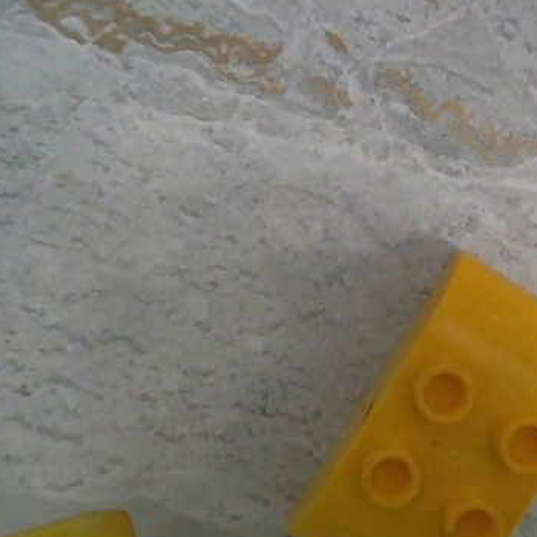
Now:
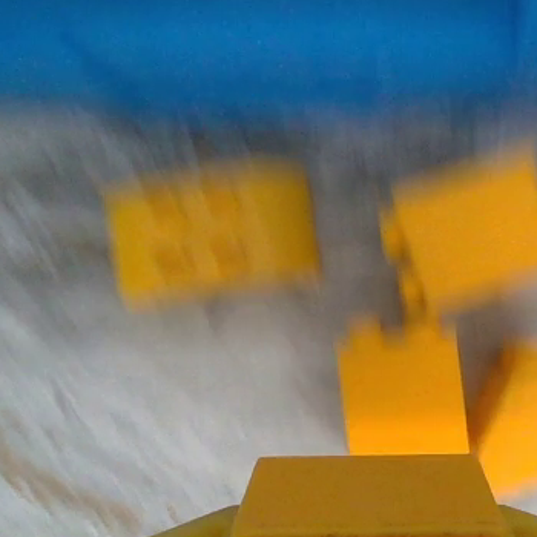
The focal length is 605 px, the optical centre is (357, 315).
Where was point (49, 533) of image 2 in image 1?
[129, 98]
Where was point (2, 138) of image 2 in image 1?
out of view
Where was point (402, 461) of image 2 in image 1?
moved
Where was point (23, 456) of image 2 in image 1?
out of view
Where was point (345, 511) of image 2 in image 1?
moved
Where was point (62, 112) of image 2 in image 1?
out of view
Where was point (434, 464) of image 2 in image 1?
moved
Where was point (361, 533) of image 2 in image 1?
moved
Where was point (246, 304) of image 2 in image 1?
out of view
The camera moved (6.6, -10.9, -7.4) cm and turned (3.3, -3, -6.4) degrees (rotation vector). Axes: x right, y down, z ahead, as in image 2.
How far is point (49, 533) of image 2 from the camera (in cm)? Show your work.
Same point in image 1: (129, 98)
Lens distortion: small
Corrected for the turn = (129, 98) rotated by (-3.3, 3, 6.4) degrees = (191, 119)
Parallax in y = 119 − 533 = -414 px
Pixels from centre = 119 − 315 = -196 px
Depth = (focal length × move down − pixels from centre × move ahead) / parallax = (605 × (-10.9) − (-196) × (-7.4)) / (-414) = (-6594.5 − 1450.4) / (-414) = -8044.9 / (-414) = 19.4 cm
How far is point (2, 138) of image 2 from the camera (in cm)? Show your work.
Same point in image 1: out of view, so can't triangulate
Estimated depth ≈ 19.3 cm
